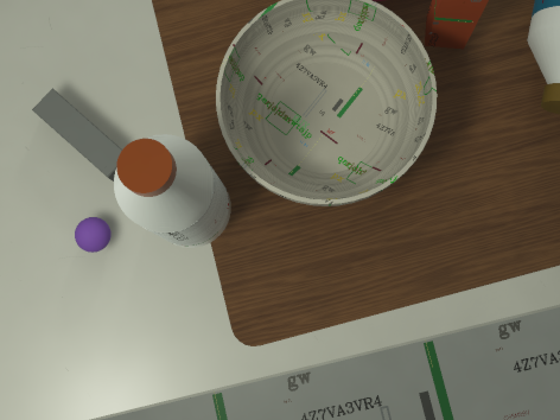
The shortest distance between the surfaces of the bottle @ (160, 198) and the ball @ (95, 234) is 3.0 cm.
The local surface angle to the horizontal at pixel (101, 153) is 0°.
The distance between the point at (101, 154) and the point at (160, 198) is 14.4 cm.
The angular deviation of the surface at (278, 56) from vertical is 41°.
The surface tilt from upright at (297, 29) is 28°.
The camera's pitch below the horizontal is 81°.
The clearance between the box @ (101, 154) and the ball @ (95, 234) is 2.9 cm.
